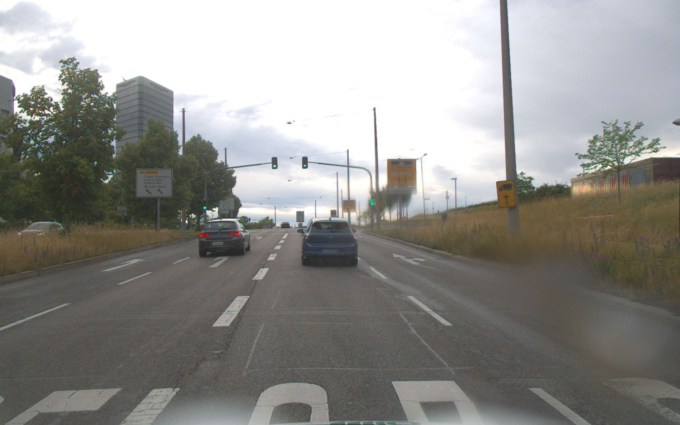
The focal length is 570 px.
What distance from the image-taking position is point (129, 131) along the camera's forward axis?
2758cm

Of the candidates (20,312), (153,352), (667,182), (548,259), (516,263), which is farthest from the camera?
(667,182)

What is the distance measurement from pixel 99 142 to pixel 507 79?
18030mm

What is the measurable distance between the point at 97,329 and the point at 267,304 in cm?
282

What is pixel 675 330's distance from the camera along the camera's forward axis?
777 centimetres

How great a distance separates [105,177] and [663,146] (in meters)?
26.7

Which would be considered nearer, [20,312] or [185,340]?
[185,340]

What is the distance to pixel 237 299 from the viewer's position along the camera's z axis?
1068cm

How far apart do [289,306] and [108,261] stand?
1478 centimetres

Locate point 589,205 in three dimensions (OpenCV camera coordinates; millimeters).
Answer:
(13822, -174, 32389)

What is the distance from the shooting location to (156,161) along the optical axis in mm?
42281

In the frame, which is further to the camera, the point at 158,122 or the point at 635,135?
the point at 158,122

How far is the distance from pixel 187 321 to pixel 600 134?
26.7m

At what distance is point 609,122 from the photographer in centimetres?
2943

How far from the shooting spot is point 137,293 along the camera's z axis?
12136 millimetres

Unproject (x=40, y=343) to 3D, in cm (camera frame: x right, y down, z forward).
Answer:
(-390, 164, 731)

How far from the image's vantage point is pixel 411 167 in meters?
39.3

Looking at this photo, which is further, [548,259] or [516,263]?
[516,263]

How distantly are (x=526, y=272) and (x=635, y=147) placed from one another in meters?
18.6

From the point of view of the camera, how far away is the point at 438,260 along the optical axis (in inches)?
762

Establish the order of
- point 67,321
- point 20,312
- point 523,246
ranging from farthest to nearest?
point 523,246
point 20,312
point 67,321

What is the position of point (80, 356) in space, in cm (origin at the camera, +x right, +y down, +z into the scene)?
(-306, 162, 660)

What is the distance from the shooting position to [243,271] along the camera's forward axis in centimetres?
1650
